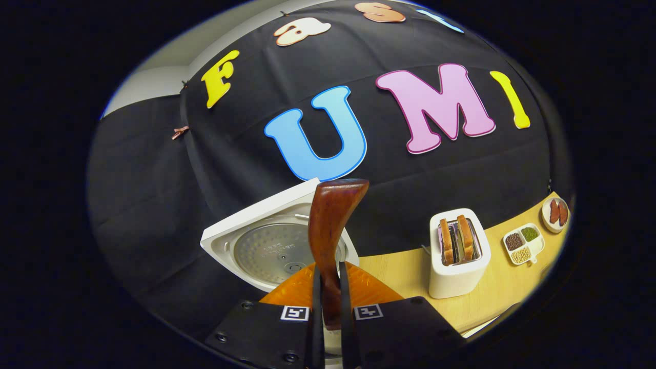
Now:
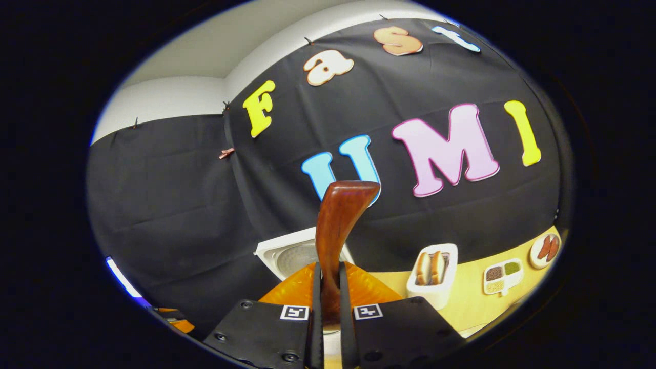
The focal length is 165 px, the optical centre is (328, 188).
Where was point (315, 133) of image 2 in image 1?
[282, 90]
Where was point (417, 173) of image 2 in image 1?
[410, 126]
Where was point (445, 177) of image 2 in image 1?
[442, 131]
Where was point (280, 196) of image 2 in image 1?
[240, 170]
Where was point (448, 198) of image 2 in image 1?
[447, 156]
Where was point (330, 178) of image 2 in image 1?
[301, 139]
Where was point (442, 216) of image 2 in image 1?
[443, 177]
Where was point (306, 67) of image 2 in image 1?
[277, 33]
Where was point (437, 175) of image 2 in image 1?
[433, 128]
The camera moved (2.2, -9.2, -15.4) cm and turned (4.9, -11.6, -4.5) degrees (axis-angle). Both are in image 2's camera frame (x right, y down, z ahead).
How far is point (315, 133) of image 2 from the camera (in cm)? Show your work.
In image 1: (282, 90)
Lens distortion: too large to triangulate
Depth ~ 68.2 cm
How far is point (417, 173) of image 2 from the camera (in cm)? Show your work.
In image 1: (410, 126)
Lens distortion: too large to triangulate
Depth ~ 53.6 cm
